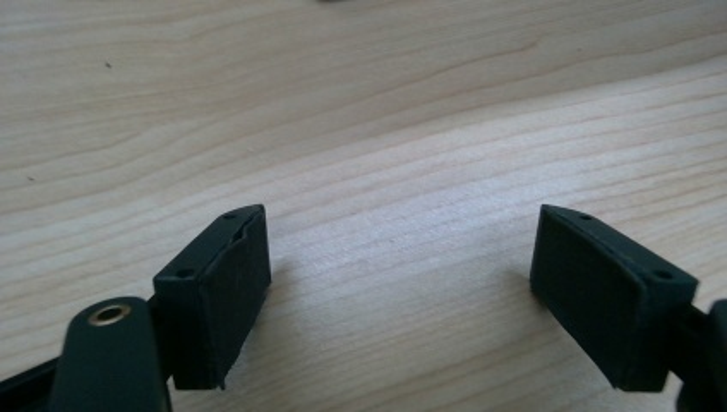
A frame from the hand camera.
From the lens, pixel <642, 339> is about 6.0 cm away.
The 3D distance between pixel <510, 278> and pixel <642, 387> comes to 4.4 cm.
Of pixel <510, 278> and pixel <95, 86>, the one nearer the lens is pixel <510, 278>.
The range from the camera to pixel <642, 387> is 6.4 cm.
By my estimate, pixel <498, 339> is 9.7 cm from the camera.
